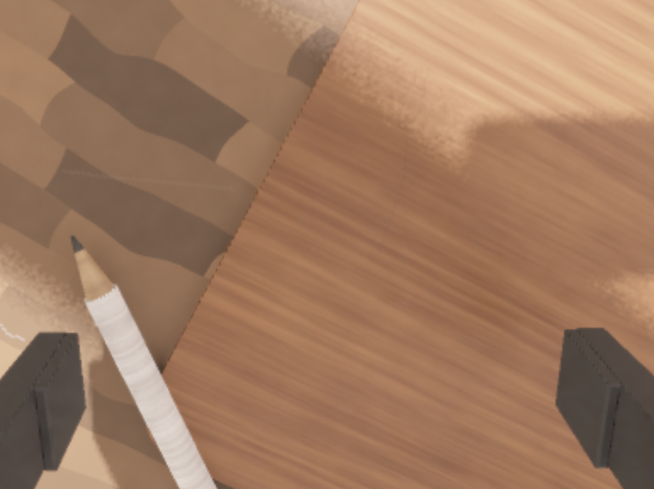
the depth at pixel (177,95) in inches? Digits only. -> 5.3
Give the 3D distance separating pixel (605,209) and the pen near (165,423). Use inches. Digits only. -> 4.1
If I'm looking through this camera, how far away is the pen near (165,423) in inches? Digits only. -> 6.0
Depth estimate for pixel (496,309), please. Use inches. Digits only. -> 6.0
Tell me the distance between the camera and pixel (605,209). Use inches. Digits only. -> 5.7
Please determine how far apart pixel (177,95) and pixel (359,372) are. Use inches. Digits only. -> 2.8
Tell me the distance from the viewpoint to pixel (221,269). Use inches. Digits only. -> 5.7
If I'm looking through this camera, how far away is pixel (484,126) in inches? Digits only. -> 5.4
